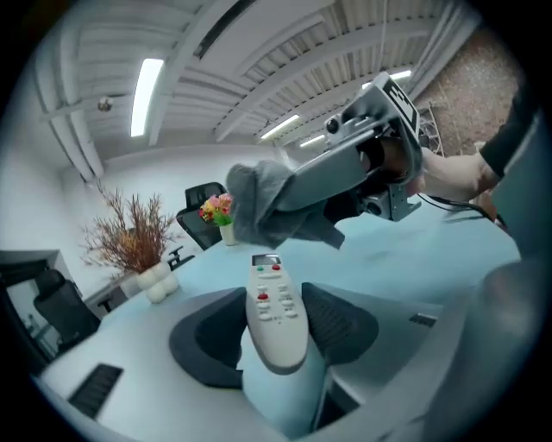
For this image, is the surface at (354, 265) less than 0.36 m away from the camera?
Yes
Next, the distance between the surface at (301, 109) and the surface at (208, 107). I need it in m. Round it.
Around 2.9 m
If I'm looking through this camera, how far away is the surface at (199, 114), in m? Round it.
Around 2.3 m
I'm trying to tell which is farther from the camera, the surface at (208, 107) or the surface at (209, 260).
The surface at (208, 107)
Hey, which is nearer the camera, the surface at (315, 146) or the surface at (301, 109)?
The surface at (301, 109)
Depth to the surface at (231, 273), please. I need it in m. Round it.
Around 0.3 m
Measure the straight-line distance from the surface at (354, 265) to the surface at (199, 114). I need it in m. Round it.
Around 3.8 m
